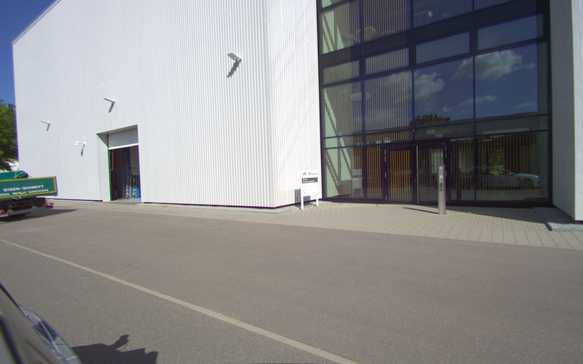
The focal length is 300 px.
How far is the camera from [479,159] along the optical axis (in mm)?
10934

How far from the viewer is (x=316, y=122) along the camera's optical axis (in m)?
14.3

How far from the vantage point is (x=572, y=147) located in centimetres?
739

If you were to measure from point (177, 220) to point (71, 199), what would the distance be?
664 inches

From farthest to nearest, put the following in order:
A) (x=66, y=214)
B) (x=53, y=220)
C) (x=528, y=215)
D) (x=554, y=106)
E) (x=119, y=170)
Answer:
(x=119, y=170), (x=66, y=214), (x=53, y=220), (x=554, y=106), (x=528, y=215)

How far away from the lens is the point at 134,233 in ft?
28.0

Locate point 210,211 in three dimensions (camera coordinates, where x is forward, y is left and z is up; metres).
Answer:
(12.42, 3.13, -1.22)

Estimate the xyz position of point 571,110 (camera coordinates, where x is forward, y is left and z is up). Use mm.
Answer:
(7375, -6935, 1672)

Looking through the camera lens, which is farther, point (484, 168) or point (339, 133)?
point (339, 133)

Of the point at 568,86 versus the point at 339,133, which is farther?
the point at 339,133

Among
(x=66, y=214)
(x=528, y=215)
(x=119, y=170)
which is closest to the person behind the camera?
(x=528, y=215)

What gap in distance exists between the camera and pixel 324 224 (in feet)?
27.1

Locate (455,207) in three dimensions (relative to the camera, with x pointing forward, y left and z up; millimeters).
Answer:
(11040, -6141, -922)

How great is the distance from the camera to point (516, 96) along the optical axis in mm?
10211

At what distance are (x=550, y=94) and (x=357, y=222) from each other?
8.33 meters

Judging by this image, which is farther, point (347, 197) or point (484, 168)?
point (347, 197)

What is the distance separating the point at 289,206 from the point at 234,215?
2505 millimetres

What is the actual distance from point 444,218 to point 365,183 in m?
4.85

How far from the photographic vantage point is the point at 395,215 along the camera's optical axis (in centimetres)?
930

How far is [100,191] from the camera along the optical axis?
19.8m

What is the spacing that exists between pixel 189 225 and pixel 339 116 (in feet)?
34.0

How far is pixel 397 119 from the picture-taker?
12463 mm

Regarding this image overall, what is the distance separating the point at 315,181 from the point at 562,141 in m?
7.77
